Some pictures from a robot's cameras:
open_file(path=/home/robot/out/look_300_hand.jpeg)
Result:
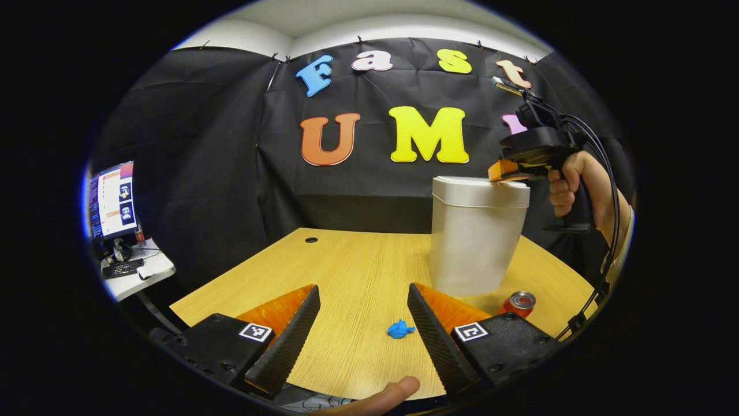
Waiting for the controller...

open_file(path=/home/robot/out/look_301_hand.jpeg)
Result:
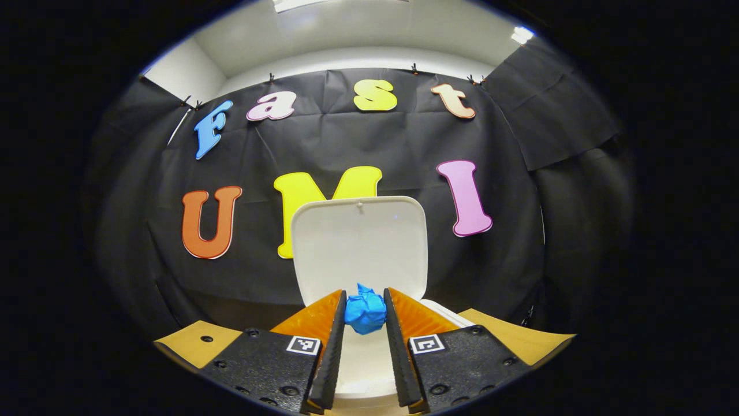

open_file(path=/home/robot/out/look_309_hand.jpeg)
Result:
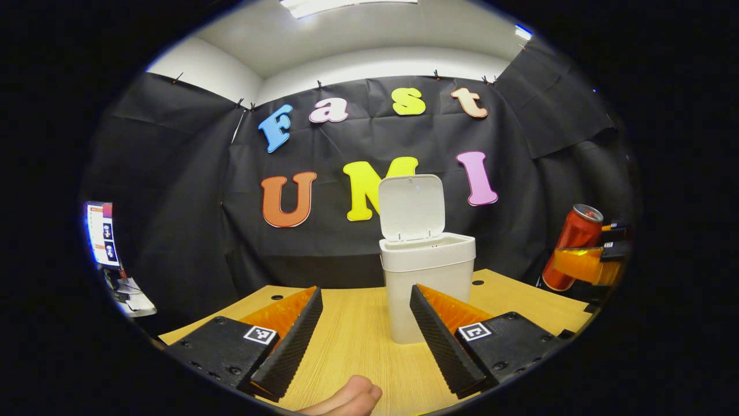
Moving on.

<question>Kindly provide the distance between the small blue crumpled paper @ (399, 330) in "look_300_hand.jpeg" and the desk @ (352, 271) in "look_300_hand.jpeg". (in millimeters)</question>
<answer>About 242 millimeters.</answer>
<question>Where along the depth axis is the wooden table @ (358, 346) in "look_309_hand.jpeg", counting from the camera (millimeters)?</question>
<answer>About 317 millimeters.</answer>
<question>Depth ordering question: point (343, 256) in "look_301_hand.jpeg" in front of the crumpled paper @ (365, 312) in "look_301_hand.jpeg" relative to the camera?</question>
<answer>No.</answer>
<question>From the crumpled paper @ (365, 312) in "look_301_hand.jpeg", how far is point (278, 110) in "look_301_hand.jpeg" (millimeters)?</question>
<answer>About 822 millimeters.</answer>
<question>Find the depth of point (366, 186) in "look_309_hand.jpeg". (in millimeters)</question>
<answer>About 796 millimeters.</answer>
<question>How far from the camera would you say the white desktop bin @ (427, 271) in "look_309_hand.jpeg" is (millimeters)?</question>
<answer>About 291 millimeters.</answer>
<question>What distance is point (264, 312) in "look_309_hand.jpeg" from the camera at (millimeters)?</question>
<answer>About 91 millimeters.</answer>
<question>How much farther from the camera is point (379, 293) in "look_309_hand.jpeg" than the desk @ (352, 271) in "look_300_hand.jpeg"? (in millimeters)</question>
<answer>188 millimeters.</answer>
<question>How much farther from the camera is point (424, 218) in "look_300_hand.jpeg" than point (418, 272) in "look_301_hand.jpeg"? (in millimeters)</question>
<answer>492 millimeters.</answer>
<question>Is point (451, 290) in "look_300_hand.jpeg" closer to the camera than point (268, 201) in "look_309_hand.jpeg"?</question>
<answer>Yes.</answer>
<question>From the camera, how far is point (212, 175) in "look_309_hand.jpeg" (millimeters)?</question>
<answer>About 675 millimeters.</answer>
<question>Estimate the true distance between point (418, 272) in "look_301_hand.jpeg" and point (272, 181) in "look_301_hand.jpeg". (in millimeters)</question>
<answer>About 518 millimeters.</answer>
